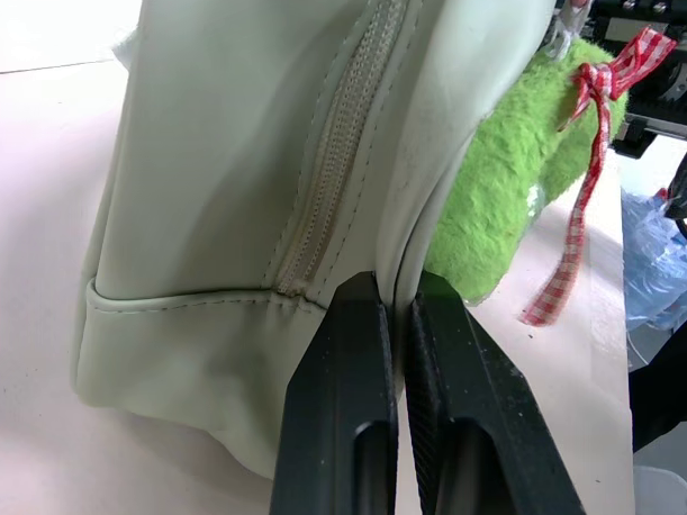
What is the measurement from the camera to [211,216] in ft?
0.34

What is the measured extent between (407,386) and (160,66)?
76 mm

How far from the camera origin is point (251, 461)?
12.8cm

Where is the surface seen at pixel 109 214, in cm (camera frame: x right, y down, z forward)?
(-5.1, -0.9, 9.6)

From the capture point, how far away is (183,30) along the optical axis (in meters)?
0.09

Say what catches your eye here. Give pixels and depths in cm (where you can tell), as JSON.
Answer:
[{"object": "keychain", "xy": [511, 186], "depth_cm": 9.5}, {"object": "red-and-white cord", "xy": [584, 204]}]

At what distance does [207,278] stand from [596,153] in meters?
0.10

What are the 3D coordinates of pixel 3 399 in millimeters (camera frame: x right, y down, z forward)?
(-93, 39, 121)

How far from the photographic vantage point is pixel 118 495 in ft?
0.39

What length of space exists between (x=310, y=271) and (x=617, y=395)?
202 mm

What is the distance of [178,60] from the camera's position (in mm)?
87

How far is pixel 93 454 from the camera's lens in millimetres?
120

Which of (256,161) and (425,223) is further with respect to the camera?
(256,161)

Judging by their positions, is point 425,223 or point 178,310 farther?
point 178,310

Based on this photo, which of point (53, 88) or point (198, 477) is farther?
point (53, 88)

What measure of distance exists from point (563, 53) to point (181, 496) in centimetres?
15.1

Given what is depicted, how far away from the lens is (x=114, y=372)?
0.397 feet

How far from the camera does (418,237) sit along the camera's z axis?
0.247 feet
